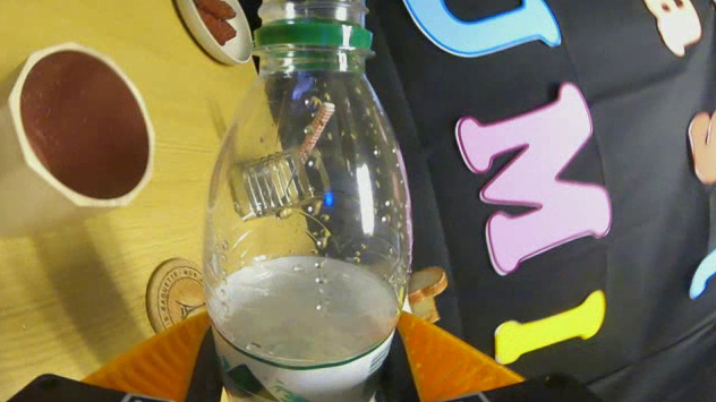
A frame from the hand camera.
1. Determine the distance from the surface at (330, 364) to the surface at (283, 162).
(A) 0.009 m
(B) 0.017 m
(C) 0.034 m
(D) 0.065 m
(D)
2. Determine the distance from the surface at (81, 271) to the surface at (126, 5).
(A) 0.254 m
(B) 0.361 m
(B)
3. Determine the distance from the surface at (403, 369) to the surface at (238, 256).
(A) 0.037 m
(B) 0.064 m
(B)
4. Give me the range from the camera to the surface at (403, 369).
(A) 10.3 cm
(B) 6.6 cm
(A)
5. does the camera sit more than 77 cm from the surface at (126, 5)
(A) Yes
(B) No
(B)
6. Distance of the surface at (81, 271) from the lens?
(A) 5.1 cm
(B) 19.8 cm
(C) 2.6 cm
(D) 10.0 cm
(B)
